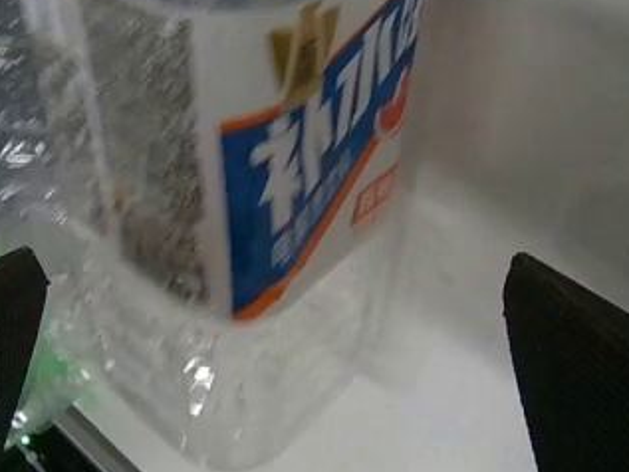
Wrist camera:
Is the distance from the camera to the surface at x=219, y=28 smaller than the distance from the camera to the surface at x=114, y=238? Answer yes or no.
Yes.
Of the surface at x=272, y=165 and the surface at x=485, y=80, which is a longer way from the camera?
surface at x=485, y=80
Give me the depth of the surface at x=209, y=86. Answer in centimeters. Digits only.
12.1
